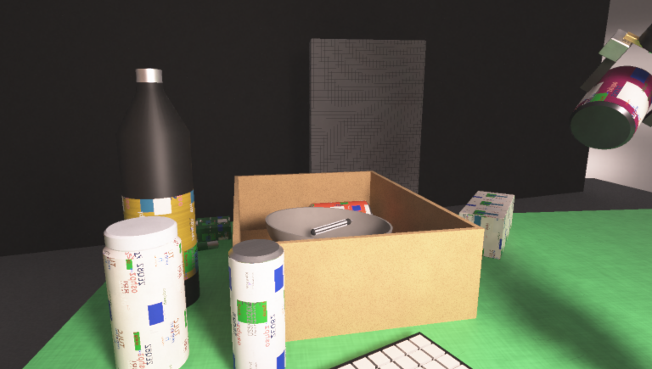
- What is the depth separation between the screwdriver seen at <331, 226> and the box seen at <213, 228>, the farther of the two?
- Roughly 115mm.
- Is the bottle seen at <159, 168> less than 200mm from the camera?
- No.
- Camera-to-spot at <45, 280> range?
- Roughly 2335mm.
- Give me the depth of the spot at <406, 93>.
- Roughly 2105mm.
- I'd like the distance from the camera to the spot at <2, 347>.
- Roughly 1701mm.
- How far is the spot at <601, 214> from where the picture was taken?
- Roughly 956mm.
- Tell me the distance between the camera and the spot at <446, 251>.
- Roughly 466mm.
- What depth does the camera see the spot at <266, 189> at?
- Roughly 800mm.
